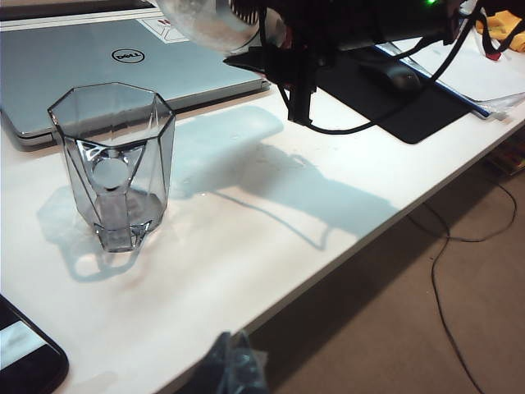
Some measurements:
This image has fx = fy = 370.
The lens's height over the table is 258 millimeters.
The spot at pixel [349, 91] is 0 millimeters above the table.
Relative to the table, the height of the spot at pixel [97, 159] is 98 millimeters.
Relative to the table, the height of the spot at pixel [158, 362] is 0 millimeters.
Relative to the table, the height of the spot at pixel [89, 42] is 22 millimeters.
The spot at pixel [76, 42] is 21 millimeters above the table.
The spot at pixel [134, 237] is 25 millimeters above the table.
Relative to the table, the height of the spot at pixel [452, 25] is 187 millimeters.
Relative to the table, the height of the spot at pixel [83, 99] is 96 millimeters.
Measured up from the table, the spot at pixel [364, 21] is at 173 millimeters.
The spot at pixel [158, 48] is 22 millimeters above the table.
